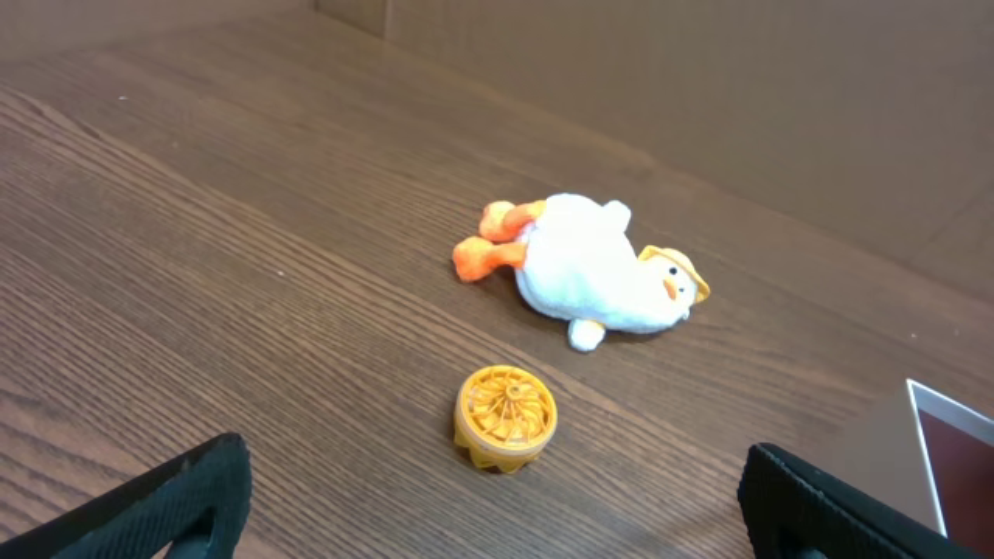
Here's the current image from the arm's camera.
<question>Exceeds 10 cm in width: the yellow round toy @ (505, 404)?</question>
<answer>no</answer>
<question>Seen from the camera, which is farther off, the yellow round toy @ (505, 404) or the white plush duck @ (601, 288)?</question>
<answer>white plush duck</answer>
